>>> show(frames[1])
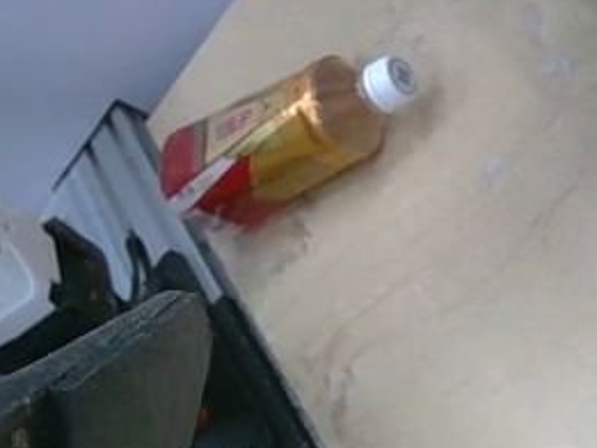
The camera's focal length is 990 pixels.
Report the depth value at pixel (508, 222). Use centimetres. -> 52.4 cm
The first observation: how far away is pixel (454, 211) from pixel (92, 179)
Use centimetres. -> 40.3 cm
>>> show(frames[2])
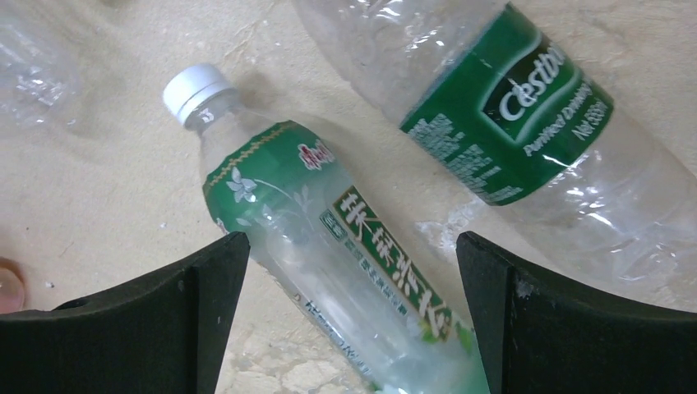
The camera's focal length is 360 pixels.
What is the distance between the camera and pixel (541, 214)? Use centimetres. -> 14.8 cm
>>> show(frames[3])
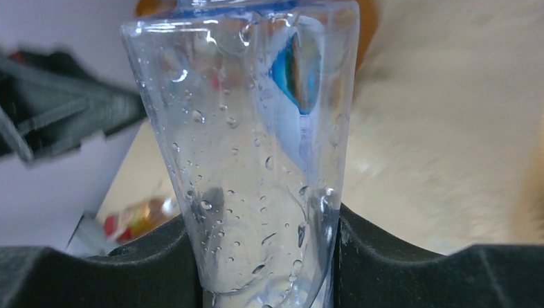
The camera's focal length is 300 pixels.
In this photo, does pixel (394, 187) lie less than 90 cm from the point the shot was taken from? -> yes
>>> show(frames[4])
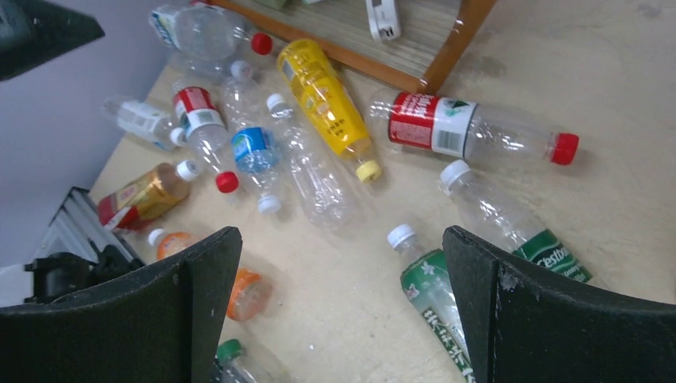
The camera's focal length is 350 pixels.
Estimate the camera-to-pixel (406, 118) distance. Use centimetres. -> 38.7 cm
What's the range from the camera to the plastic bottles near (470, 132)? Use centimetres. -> 35.9 cm
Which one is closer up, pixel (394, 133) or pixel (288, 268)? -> pixel (394, 133)
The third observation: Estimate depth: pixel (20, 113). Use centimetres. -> 21.1 cm
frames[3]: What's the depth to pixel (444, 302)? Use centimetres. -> 4.1 cm
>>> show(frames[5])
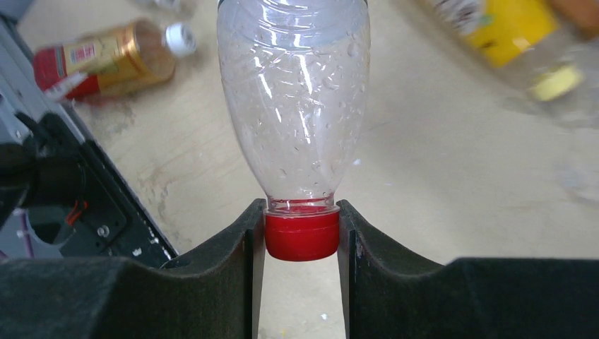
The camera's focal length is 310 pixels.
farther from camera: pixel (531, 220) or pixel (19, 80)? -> pixel (19, 80)
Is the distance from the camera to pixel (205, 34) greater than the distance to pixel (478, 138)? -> yes
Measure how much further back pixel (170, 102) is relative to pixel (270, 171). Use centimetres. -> 24.8 cm
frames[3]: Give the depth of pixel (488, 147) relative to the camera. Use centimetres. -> 40.1 cm
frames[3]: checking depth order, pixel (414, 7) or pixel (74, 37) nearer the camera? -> pixel (414, 7)
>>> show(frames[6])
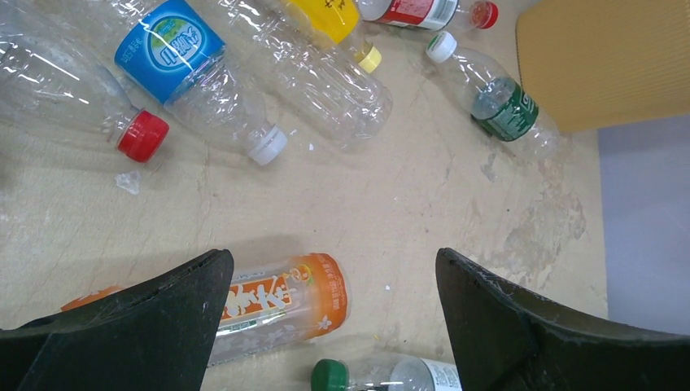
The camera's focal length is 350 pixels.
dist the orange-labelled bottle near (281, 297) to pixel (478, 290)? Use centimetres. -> 16.9 cm
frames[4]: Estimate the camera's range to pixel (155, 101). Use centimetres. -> 67.9 cm
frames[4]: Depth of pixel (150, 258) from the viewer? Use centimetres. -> 58.8 cm
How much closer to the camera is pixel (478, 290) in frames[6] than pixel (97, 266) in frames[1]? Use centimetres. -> 50.9 cm
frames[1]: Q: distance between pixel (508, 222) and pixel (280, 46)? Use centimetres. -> 28.0 cm
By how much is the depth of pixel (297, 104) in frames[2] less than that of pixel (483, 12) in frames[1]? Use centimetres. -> 39.7 cm
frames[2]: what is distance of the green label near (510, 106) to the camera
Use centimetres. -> 12.4 cm
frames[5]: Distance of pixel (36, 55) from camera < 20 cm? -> no
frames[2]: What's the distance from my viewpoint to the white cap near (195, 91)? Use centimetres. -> 15.4 cm
